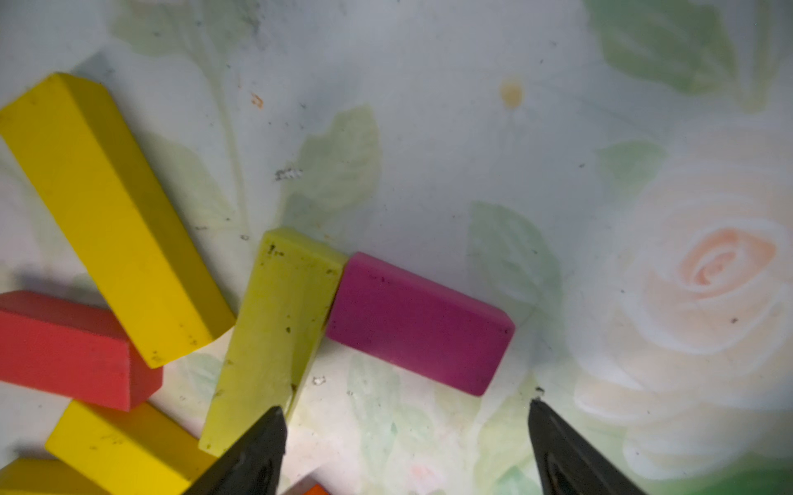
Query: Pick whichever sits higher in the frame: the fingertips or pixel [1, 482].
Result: the fingertips
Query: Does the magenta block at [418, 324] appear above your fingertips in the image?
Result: yes
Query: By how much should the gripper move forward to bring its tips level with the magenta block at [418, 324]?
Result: 12 millimeters
